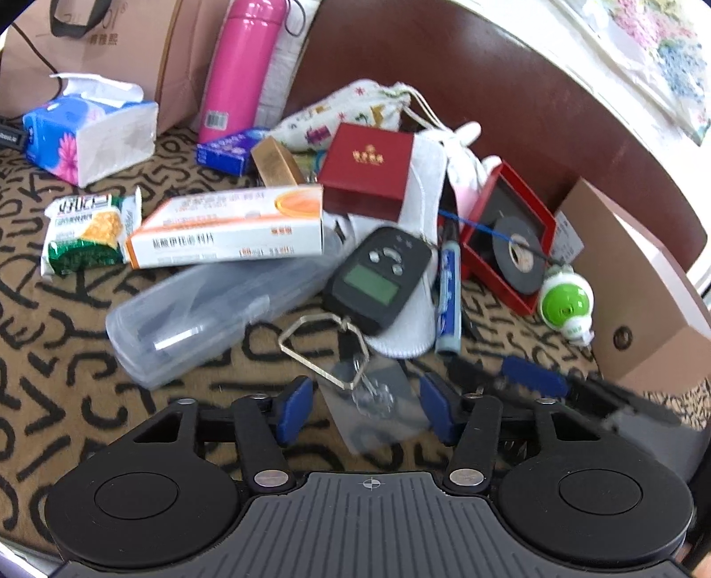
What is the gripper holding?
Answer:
Nothing
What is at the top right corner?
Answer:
A floral-patterned cloth or bag
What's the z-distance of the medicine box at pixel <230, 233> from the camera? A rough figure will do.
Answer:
Close to 16 cm.
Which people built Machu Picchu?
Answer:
The Inca built Machu Picchu.
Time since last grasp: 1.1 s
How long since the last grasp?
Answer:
It has been 1.1 s since the last grasp.
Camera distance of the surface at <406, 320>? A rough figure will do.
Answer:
22 cm from the camera.
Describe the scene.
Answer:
Many small items are piled on a brown cloth with black squiggles, including boxes, a snack packet, a clear plastic case and a black device with a screen and hook. A pink bottle, a tissue pack and bags stand behind them. A black gripper reaches in from the bottom edge.
